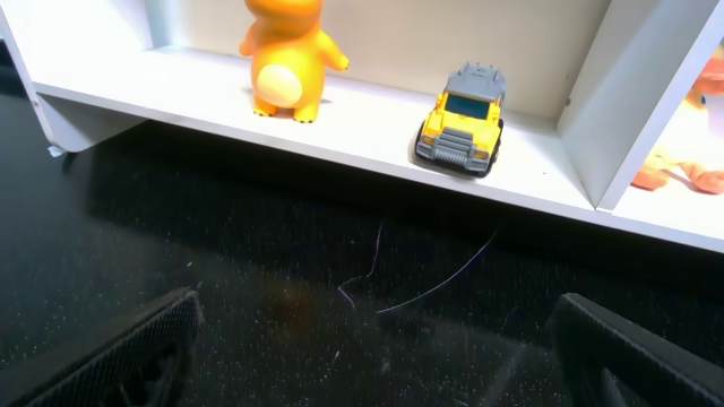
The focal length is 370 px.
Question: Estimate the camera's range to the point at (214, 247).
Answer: About 32.5 cm.

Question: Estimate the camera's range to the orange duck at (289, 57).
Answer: About 30.4 cm.

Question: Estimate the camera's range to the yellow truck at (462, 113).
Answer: About 28.2 cm.

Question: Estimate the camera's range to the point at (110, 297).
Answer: About 26.9 cm.

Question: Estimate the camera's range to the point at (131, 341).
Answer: About 7.5 cm.

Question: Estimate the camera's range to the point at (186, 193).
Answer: About 38.3 cm.

